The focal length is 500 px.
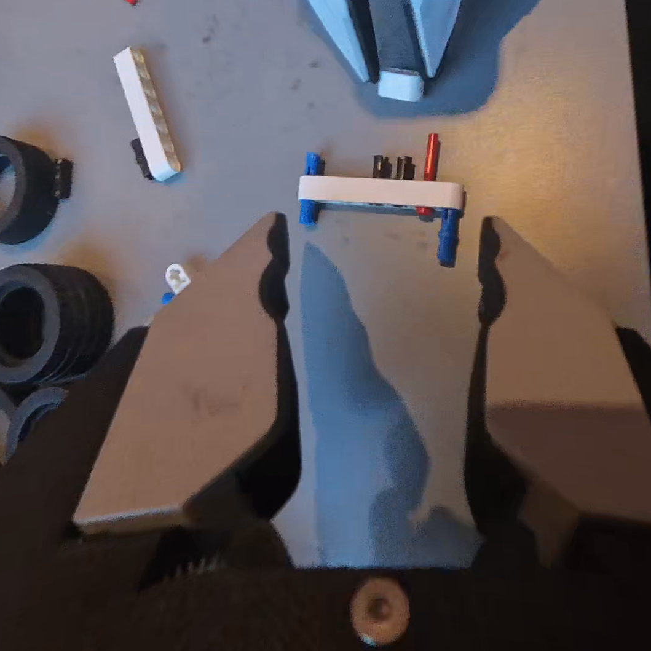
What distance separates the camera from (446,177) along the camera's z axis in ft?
0.494

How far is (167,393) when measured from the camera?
0.084 m

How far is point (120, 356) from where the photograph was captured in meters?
0.091

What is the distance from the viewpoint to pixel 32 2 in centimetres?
21.6

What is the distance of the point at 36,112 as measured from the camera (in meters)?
0.216

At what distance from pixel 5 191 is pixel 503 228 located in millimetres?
211

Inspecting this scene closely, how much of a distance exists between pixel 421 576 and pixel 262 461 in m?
0.027

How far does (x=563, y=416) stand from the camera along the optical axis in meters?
0.073

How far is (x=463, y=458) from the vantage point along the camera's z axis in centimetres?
15.3

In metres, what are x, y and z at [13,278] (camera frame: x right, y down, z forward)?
(-0.108, -0.019, 0.190)

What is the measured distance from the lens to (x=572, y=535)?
0.063 metres

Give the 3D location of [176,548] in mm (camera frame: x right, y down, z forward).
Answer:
(-18, 27, 69)

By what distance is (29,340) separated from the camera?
0.690 feet

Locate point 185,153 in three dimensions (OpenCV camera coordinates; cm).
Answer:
(-5.1, -6.6, 18.9)
